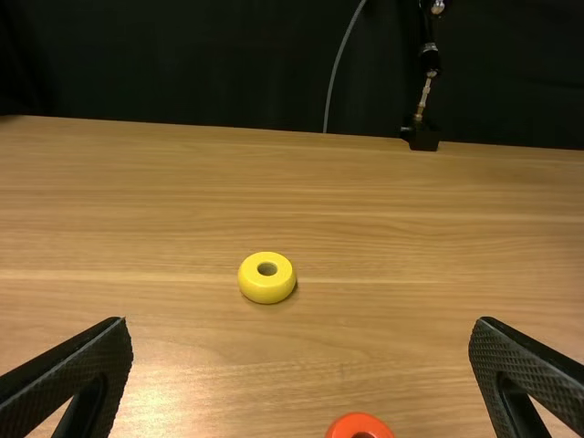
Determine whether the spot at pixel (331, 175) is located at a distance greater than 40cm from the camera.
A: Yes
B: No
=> A
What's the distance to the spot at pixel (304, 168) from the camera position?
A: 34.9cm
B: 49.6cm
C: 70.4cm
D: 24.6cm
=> B
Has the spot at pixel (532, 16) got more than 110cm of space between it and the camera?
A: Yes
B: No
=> B
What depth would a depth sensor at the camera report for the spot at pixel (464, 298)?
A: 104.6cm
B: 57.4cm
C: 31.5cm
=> C
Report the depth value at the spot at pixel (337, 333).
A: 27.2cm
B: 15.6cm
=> A
